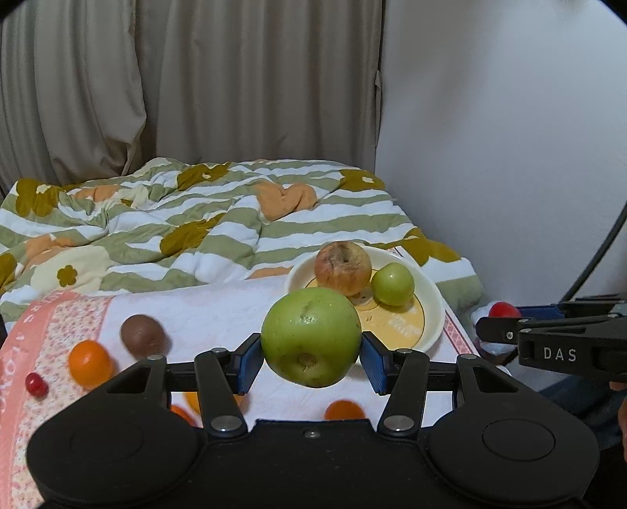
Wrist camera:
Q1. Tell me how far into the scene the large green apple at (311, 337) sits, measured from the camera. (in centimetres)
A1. 12.4

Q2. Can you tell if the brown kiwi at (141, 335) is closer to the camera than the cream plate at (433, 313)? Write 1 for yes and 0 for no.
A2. 1

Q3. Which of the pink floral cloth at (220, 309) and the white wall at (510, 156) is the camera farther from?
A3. white wall

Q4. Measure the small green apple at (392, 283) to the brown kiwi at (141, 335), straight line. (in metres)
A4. 0.300

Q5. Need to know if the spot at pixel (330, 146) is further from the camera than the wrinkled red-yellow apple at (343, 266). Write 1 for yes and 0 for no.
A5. 1

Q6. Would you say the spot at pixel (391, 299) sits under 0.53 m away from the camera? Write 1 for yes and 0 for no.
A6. 1

